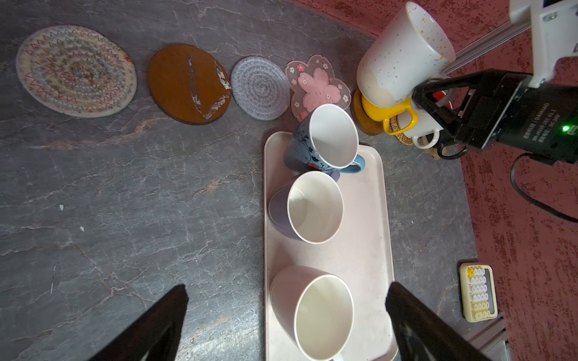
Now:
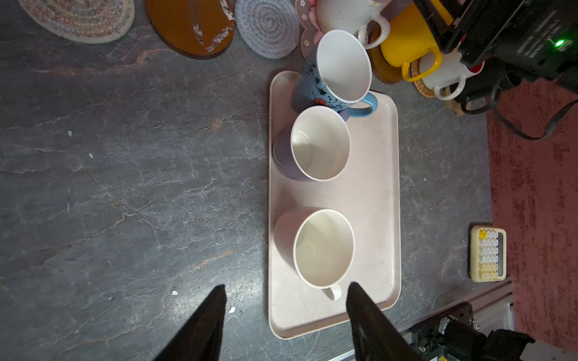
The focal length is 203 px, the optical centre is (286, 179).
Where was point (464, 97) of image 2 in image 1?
[439, 144]
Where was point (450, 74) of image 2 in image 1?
[425, 127]
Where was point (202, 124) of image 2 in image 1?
[198, 187]
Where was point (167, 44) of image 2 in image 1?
[166, 113]
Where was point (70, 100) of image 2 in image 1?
[65, 173]
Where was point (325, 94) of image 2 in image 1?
[318, 161]
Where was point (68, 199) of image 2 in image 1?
[53, 279]
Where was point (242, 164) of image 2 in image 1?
[238, 223]
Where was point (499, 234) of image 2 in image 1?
[486, 270]
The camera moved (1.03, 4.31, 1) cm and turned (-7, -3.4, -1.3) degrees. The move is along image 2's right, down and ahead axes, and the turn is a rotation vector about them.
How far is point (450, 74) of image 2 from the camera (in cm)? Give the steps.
Same point in image 1: (425, 127)
Lens distortion: small, but non-square pixels can throw off triangulation
Estimated depth ≈ 40.2 cm
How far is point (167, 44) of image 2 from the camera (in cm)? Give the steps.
Same point in image 1: (166, 113)
Lens distortion: small, but non-square pixels can throw off triangulation
Estimated depth ≈ 26.2 cm
